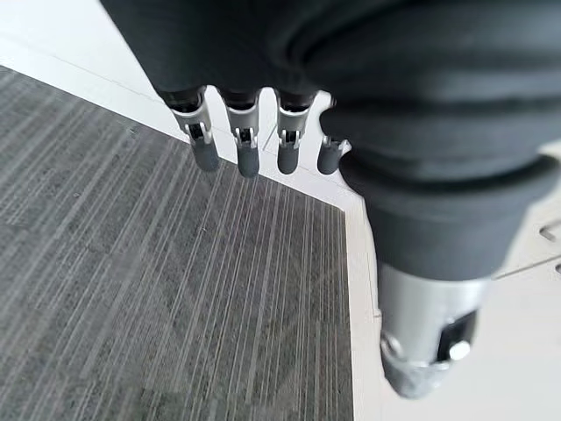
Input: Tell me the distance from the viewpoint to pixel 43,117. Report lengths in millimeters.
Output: 670 millimeters.
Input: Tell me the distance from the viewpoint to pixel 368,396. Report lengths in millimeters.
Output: 607 millimeters.
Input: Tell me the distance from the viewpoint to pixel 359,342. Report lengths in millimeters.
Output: 694 millimeters.
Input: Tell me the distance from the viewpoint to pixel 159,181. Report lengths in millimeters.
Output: 728 millimeters.
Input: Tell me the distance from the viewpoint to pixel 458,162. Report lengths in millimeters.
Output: 43 millimeters.
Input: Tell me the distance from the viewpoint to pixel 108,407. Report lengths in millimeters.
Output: 458 millimeters.
